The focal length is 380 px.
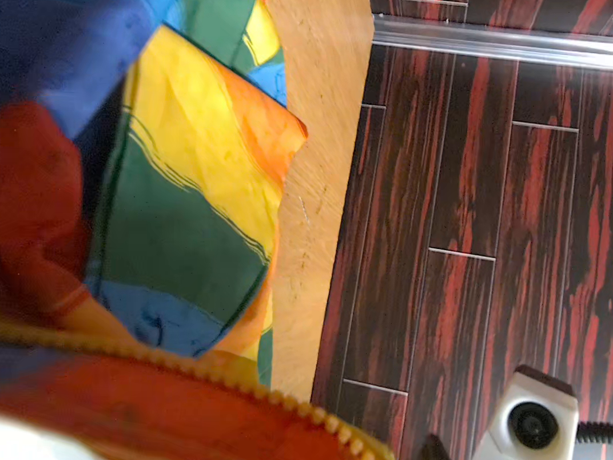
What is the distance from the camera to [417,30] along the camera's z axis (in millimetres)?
667

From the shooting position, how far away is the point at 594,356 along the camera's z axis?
20.53 inches

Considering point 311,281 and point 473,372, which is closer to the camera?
point 311,281

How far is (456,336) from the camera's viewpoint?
0.59 m

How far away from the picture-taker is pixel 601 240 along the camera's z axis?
0.54 metres

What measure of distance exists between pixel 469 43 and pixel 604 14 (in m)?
0.21

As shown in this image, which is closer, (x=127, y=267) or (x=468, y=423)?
(x=127, y=267)

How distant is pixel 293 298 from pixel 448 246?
30.1 centimetres

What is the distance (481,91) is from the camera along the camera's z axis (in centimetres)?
64.0

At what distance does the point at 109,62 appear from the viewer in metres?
0.14

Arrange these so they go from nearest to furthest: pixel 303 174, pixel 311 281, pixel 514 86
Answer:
pixel 303 174 < pixel 311 281 < pixel 514 86

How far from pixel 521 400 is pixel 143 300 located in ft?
0.56

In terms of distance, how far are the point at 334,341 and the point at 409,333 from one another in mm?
128

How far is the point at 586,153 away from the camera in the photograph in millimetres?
571

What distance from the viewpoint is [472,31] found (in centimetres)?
63.5

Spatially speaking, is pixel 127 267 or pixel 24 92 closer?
pixel 24 92

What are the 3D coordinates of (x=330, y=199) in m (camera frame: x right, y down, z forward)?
(0.039, -0.040, 0.548)

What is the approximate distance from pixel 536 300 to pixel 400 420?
286mm

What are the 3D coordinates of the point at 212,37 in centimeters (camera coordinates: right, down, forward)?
(-4.6, -9.4, 21.8)

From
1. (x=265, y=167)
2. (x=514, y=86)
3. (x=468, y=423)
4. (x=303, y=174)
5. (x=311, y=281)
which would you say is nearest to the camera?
(x=265, y=167)

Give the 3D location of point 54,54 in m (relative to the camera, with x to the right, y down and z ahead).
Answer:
(-0.074, -0.050, 0.137)

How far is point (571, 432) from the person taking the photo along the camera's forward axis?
0.15 m

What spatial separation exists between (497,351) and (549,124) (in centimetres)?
37.1
